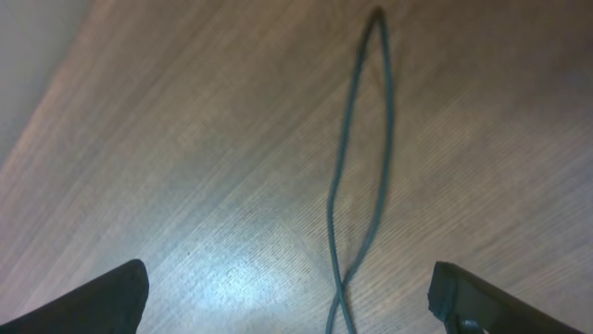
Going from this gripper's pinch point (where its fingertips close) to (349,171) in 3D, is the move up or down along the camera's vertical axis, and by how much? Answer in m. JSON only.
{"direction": "up", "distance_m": 0.031}

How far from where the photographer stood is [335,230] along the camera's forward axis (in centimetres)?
22.6

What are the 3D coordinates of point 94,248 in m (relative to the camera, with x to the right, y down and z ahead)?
(-0.211, 0.086, 0.314)

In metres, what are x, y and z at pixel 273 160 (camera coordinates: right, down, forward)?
(-0.016, -0.004, 0.241)

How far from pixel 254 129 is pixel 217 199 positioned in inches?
2.74

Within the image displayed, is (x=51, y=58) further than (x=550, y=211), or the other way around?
(x=51, y=58)

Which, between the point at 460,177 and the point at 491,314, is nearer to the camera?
the point at 491,314

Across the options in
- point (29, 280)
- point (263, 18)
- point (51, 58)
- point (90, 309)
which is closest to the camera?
point (90, 309)

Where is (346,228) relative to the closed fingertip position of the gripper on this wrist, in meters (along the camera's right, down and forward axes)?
(0.039, 0.012, 0.129)

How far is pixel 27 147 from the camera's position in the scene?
0.346 m

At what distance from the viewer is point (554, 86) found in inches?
7.00

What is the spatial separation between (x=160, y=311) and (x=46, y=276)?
166mm

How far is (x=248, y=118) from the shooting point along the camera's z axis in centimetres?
24.7

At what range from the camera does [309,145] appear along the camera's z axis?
230 mm

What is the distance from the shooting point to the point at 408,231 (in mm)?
209

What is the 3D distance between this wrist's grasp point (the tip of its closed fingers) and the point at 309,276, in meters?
0.149

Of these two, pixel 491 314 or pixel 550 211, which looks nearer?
pixel 491 314

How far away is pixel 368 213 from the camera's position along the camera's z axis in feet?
0.713

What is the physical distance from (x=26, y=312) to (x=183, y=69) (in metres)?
0.354

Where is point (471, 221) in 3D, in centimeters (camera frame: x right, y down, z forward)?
(11.6, 3.6, 19.5)

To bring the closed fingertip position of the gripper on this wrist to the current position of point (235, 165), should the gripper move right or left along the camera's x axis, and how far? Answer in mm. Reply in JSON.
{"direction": "left", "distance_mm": 48}

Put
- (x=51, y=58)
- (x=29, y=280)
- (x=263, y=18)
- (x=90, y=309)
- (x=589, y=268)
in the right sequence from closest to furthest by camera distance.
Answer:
(x=90, y=309) → (x=589, y=268) → (x=263, y=18) → (x=51, y=58) → (x=29, y=280)

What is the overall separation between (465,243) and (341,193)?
0.088m

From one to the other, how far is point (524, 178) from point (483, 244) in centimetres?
4.8

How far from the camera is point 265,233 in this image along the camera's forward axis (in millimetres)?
246

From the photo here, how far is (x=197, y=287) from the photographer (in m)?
0.271

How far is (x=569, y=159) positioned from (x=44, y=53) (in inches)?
18.29
